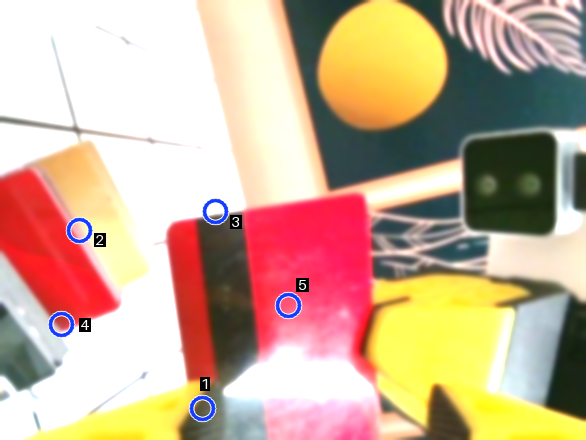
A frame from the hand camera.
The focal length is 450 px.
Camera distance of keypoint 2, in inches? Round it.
10 inches
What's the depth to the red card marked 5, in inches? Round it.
4 inches
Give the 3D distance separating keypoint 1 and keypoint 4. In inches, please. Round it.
8 inches
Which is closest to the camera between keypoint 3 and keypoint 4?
keypoint 4
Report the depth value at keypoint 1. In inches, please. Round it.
3 inches
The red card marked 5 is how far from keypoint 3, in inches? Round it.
18 inches
